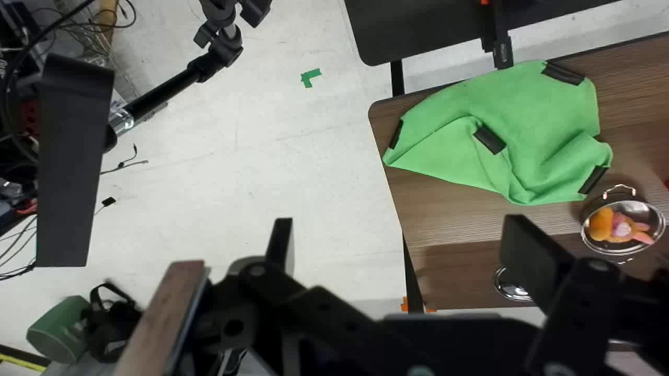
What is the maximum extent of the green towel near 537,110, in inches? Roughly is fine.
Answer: 11 in or so.
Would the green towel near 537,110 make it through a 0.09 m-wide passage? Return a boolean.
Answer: false
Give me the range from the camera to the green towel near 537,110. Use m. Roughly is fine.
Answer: The camera is 0.52 m from the green towel near 537,110.
